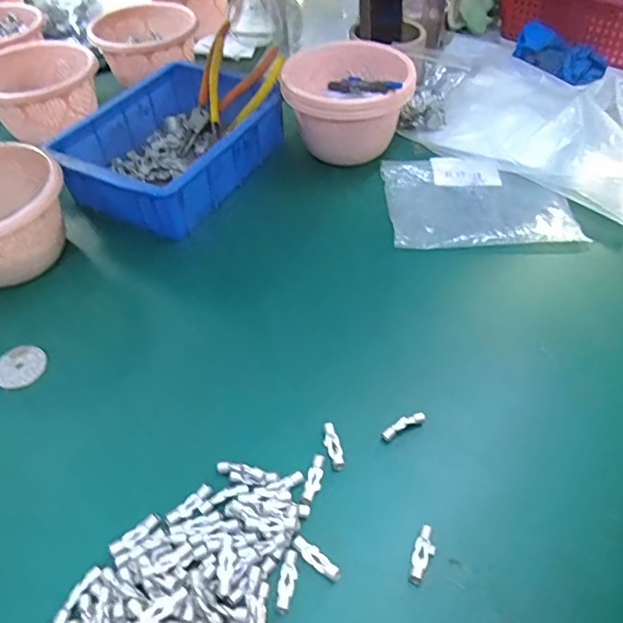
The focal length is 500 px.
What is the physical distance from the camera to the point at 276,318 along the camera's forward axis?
48.0 cm

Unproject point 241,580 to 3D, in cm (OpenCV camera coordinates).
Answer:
(-4.5, 17.1, 31.9)

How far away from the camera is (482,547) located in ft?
1.094

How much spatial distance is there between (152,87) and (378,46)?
286 millimetres

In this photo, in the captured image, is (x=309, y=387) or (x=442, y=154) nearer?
(x=309, y=387)

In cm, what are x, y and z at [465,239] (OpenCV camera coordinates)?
(16.0, -7.5, 51.8)

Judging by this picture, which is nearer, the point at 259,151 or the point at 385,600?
the point at 385,600

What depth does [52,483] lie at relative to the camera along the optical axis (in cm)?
37.8

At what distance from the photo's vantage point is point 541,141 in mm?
608

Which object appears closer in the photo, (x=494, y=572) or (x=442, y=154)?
(x=494, y=572)

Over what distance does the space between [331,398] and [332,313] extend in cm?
9.6

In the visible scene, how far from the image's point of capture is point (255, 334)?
46.6 centimetres

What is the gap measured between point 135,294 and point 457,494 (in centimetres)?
34.7

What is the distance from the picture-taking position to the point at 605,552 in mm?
329

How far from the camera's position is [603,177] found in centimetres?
55.3

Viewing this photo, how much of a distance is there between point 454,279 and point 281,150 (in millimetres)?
289

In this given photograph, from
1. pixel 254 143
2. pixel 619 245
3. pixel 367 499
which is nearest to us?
pixel 367 499

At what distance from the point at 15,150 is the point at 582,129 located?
63.4 cm

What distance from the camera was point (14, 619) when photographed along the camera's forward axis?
316 millimetres

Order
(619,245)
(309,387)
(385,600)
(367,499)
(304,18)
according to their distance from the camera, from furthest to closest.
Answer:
(304,18) > (619,245) > (309,387) > (367,499) > (385,600)

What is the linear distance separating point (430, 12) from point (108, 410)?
65.5 centimetres

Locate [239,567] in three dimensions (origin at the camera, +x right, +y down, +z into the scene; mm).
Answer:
(-46, 164, 320)

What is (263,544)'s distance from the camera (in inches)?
13.02
